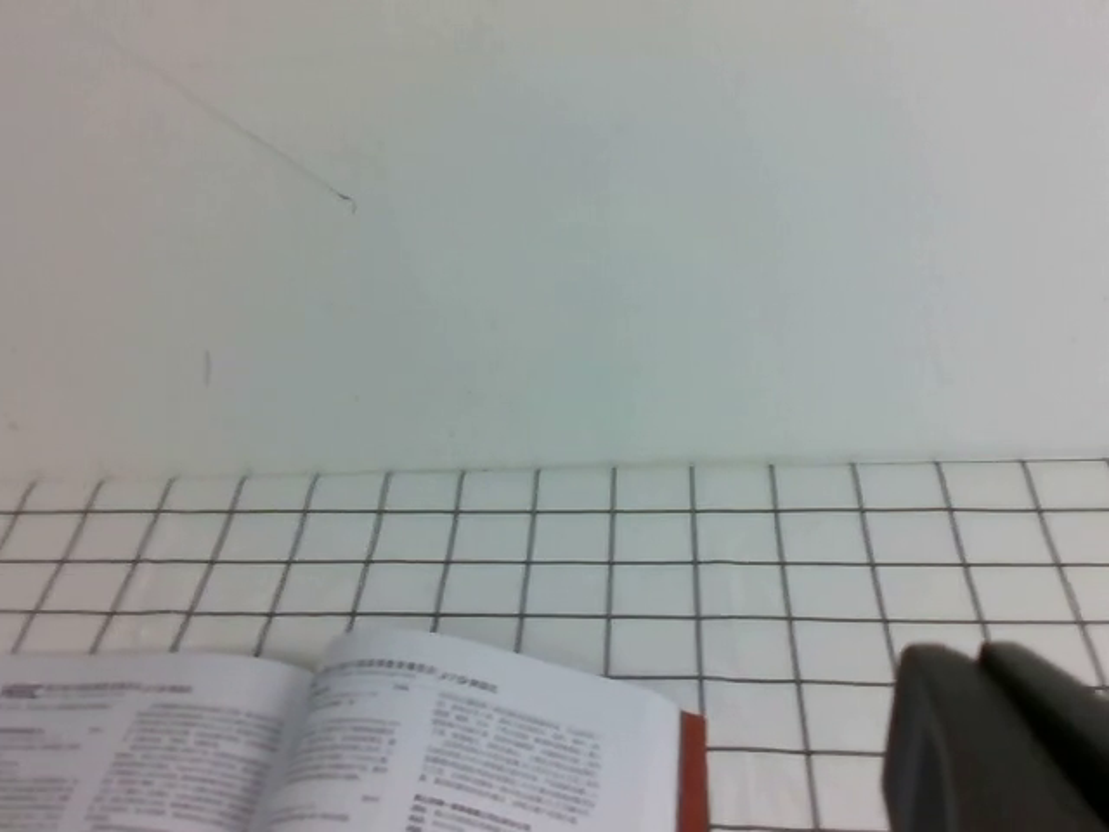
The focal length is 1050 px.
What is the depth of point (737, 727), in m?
0.51
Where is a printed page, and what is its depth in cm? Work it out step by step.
Pixel: (428, 732)
Edge pixels: (302, 731), (678, 731)
Size in the image = 678 - 302 = 376 px
Physical size ≈ 18.1 cm
Distance from the camera = focal length · physical size / size in the image = 1050 · 18.1 / 376 = 50.5 cm
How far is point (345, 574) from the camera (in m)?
0.61
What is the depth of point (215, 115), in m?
0.50
